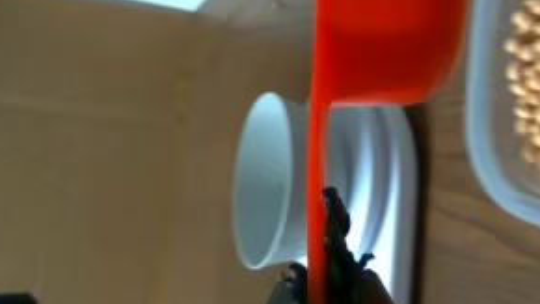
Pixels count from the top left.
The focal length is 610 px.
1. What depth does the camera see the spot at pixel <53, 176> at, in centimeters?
About 113.4 cm.
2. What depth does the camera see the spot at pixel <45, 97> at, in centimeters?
About 113.1 cm.
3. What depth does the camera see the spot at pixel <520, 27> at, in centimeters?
About 21.3 cm.
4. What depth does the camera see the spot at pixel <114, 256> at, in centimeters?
About 116.7 cm.
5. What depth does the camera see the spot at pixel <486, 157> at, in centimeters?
About 21.4 cm.
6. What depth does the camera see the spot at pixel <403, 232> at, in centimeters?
About 36.8 cm.
